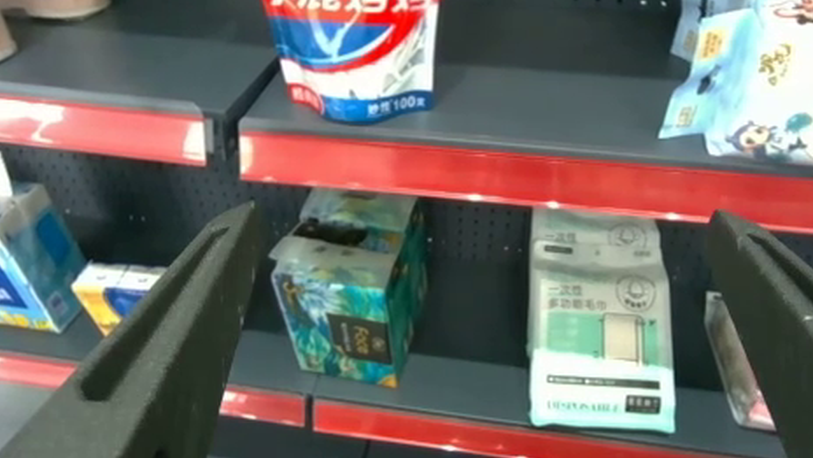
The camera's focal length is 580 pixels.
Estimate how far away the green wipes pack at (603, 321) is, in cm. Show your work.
True size ≈ 16.9 cm
Opposite edges: (530, 321), (670, 321)
Size in the image = 670 - 530 = 140 px
Distance from the camera = focal length * true size / size in the image = 580 * 16.9 / 140 = 70.0 cm
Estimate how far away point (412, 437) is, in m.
0.685
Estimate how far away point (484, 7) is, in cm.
62.6
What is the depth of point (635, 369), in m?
0.680
